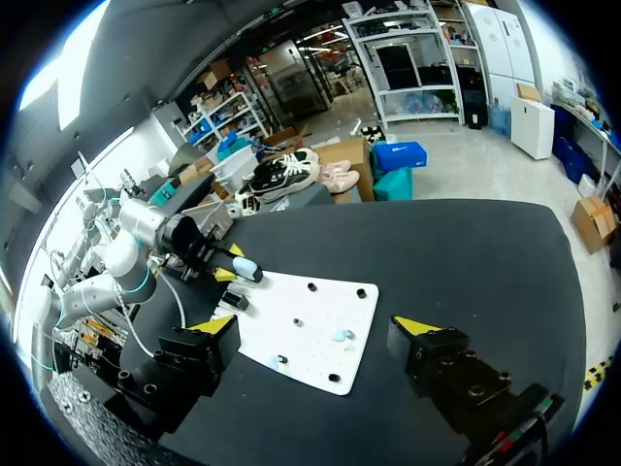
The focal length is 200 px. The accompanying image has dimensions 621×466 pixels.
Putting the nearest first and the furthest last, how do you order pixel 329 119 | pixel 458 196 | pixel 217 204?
pixel 217 204, pixel 458 196, pixel 329 119

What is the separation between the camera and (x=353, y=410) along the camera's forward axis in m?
0.180

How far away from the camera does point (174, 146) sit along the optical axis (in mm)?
3622

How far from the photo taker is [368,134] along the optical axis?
1452 mm

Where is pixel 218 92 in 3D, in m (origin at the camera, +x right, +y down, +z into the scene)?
(-1.759, -2.774, 2.689)

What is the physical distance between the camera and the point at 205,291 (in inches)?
17.12

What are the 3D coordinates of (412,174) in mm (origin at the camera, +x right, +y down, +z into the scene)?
(870, -618, 1596)

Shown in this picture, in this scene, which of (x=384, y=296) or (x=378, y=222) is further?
(x=378, y=222)

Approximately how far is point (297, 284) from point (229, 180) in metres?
1.652

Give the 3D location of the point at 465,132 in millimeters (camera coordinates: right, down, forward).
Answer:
(1887, -1397, 1765)

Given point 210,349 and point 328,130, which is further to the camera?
point 328,130

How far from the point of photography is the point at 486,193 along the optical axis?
1132mm

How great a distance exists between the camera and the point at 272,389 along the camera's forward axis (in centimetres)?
23.2

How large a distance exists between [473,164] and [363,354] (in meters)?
2.033

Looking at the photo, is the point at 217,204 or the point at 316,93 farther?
the point at 316,93

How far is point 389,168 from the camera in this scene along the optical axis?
46.81 inches

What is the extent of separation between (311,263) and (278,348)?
0.519 ft

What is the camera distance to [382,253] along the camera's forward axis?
1.034ft

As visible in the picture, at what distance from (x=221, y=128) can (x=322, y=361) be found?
4.432 meters

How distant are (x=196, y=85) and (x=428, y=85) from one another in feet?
14.793

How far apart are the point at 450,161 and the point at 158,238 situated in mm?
2146

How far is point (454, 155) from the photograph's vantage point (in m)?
1.556

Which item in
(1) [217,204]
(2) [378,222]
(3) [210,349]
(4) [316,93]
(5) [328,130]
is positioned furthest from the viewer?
(4) [316,93]
